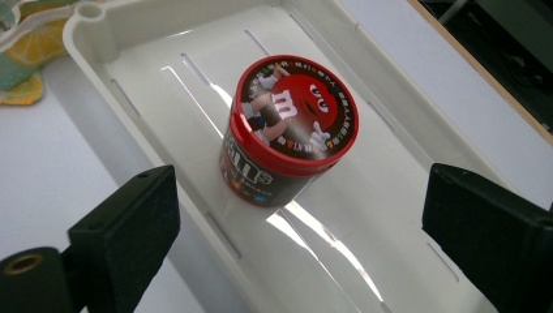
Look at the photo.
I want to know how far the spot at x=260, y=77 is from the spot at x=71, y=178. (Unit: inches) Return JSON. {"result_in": 5.0}
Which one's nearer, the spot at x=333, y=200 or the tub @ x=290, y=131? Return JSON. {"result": "tub @ x=290, y=131"}
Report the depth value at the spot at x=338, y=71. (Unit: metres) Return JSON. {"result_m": 0.264}
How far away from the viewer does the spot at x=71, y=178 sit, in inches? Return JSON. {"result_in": 6.6}
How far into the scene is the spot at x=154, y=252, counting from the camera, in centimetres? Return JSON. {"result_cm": 7.7}
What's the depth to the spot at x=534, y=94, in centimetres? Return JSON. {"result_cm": 154.0}
